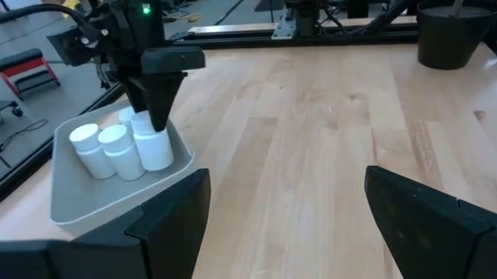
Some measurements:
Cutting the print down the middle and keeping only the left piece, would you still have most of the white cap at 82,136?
yes
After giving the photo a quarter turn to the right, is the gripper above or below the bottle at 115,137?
below
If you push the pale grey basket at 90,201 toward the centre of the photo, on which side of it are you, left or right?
left
